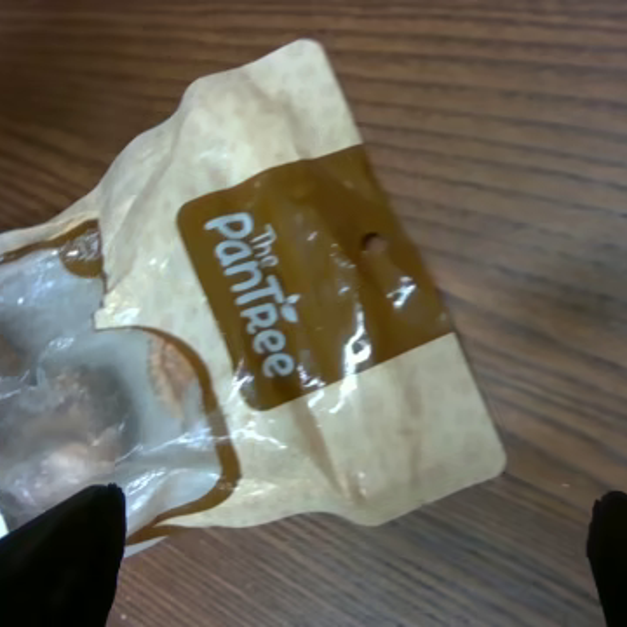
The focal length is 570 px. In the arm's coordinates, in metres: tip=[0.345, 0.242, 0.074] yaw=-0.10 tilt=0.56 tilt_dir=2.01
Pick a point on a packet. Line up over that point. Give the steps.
Packet: pixel (185, 345)
Spot straight below the gripper: (442, 438)
Offset right in the image ≈ -0.080 m
Offset up in the image ≈ 0.027 m
Image right, in the arm's axes = (cos(yaw), sin(yaw)) = (cos(-0.10), sin(-0.10)) = (0.995, -0.100)
Image up, in the arm's axes = (-sin(yaw), cos(yaw)) = (0.100, 0.995)
Move = offset right * image right + offset up * image up = -0.080 * (0.995, -0.100) + 0.027 * (0.100, 0.995) = (-0.077, 0.035) m
New position = tip + move = (0.345, 0.242) + (-0.077, 0.035) = (0.268, 0.277) m
Distance to move = sqrt((-0.077)^2 + 0.035^2) = 0.085 m
Lined up before moving (within 0.02 m)? 0.085 >= 0.02, so no
